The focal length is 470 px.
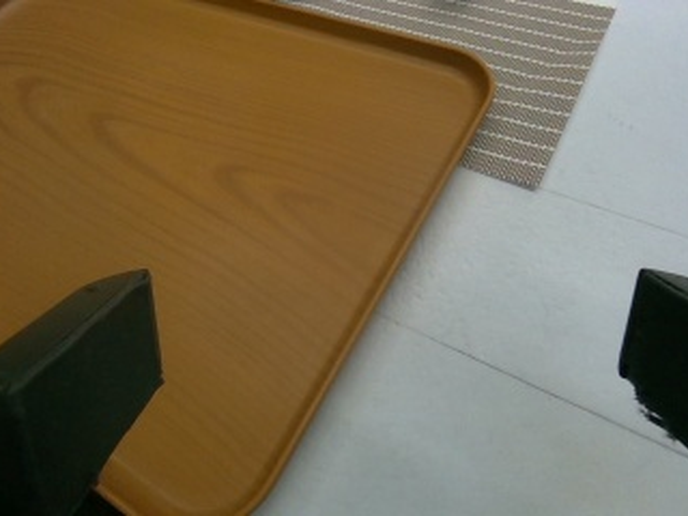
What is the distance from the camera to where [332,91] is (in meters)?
0.27

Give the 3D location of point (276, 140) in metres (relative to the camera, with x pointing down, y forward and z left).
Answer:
(-0.063, 0.253, 0.037)

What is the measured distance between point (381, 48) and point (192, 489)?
24.6 centimetres

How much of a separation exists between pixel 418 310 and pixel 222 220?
0.344 ft

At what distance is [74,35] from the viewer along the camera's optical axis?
32.7 centimetres

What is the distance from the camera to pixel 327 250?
0.21 metres

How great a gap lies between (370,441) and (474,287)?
0.08 m

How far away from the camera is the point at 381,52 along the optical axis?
10.85 inches

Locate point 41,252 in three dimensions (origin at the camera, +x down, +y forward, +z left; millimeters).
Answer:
(-3, 234, 152)

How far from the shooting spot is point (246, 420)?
0.18 m

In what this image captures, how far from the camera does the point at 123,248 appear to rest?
0.752 feet

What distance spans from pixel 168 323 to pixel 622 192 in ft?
0.71

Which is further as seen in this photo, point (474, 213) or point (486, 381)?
point (474, 213)

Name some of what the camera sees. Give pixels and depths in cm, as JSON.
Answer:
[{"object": "tray", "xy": [158, 203], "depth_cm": 24.1}]

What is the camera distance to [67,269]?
22.7cm

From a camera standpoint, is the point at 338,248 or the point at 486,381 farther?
the point at 338,248

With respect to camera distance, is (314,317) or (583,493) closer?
(583,493)

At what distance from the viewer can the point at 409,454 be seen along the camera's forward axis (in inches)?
6.74
